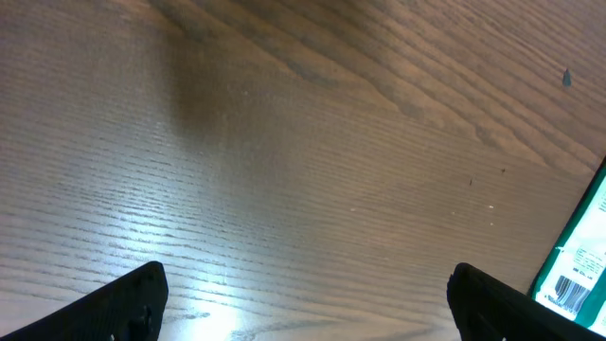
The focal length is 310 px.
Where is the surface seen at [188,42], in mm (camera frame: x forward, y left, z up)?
(188, 71, 79)

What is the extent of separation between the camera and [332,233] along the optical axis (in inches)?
9.59

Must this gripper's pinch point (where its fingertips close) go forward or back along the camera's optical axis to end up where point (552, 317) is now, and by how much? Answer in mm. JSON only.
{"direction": "back", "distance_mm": 34}

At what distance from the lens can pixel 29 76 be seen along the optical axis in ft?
0.549

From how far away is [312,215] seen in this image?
0.235 meters

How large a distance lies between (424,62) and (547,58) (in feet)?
0.434

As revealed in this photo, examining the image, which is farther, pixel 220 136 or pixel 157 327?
pixel 220 136

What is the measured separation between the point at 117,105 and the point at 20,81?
4.8 cm

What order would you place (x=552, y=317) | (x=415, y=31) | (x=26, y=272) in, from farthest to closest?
(x=415, y=31) → (x=26, y=272) → (x=552, y=317)

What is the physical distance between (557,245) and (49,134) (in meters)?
0.456

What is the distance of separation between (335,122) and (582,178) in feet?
0.950

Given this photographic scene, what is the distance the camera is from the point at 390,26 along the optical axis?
224 millimetres

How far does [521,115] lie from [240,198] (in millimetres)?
261

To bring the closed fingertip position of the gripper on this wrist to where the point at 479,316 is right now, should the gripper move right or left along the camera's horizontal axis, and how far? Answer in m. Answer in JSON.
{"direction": "right", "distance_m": 0.047}

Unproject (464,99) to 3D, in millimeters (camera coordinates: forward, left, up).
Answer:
(256, -133, 59)

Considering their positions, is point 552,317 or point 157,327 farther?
point 157,327

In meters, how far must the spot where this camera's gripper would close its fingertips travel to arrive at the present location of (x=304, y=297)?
0.167

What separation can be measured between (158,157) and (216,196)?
44 mm

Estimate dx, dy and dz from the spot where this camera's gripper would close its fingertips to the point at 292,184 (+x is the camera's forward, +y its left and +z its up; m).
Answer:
(0.130, 0.009, 0.024)

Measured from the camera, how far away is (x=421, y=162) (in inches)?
10.08

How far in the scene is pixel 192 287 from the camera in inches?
8.58

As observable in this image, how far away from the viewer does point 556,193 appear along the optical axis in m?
0.313

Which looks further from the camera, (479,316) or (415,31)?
(415,31)

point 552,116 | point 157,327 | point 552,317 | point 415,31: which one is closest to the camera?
point 552,317

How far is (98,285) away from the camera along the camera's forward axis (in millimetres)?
199

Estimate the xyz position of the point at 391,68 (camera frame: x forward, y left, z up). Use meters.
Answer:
(0.231, -0.065, 0.077)

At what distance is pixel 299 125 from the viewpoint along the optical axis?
21.9cm
